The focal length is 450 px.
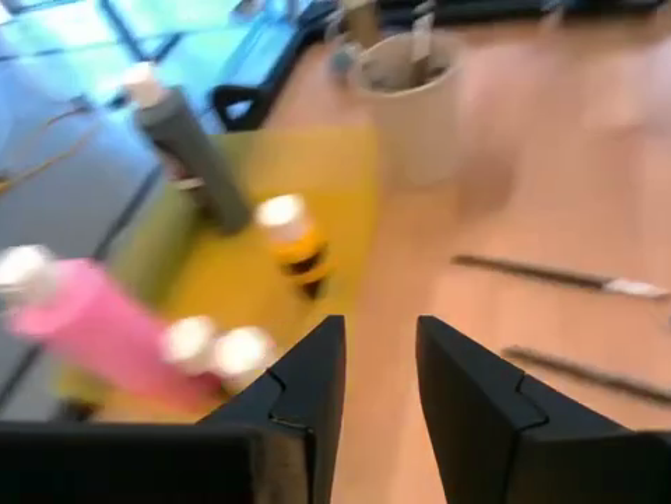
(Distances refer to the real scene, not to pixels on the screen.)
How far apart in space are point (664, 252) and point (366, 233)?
0.217 meters

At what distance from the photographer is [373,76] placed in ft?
1.208

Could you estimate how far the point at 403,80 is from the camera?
0.377 m

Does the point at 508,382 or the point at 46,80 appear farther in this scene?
the point at 46,80

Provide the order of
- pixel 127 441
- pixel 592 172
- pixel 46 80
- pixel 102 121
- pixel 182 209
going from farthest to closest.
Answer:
pixel 46 80 → pixel 102 121 → pixel 182 209 → pixel 592 172 → pixel 127 441

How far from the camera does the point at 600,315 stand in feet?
0.969

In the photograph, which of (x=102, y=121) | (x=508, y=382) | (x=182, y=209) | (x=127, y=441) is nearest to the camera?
(x=127, y=441)

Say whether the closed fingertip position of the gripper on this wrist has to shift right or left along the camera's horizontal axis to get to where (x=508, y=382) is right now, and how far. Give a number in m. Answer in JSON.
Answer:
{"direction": "right", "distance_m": 0.017}

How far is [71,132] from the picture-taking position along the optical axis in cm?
253.4

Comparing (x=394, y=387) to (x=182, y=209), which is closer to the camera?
(x=394, y=387)

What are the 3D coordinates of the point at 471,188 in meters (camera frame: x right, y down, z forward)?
(0.118, -0.055, 0.391)

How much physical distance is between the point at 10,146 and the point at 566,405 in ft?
10.779

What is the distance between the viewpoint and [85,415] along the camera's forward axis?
0.348m

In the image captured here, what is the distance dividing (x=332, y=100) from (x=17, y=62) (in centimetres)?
396.4

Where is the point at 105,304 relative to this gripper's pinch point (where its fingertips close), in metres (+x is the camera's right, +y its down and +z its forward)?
(-0.137, 0.009, 0.139)

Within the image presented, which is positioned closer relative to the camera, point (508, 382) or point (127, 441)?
point (127, 441)

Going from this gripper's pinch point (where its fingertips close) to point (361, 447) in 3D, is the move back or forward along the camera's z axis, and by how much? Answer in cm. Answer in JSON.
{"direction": "forward", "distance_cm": 17.7}

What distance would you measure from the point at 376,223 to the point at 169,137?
181 millimetres

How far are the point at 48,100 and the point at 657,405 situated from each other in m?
3.493

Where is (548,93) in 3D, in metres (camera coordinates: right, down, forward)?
(0.208, -0.154, 0.439)

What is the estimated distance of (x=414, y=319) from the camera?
331 mm

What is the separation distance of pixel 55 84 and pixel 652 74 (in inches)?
137.69

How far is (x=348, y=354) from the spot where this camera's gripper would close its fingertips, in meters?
0.225

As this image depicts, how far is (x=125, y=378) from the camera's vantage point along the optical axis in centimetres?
27.6

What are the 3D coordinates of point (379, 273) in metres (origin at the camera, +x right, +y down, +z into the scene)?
(0.035, 0.017, 0.363)

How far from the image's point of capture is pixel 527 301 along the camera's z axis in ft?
1.034

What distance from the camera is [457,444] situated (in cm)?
7.7
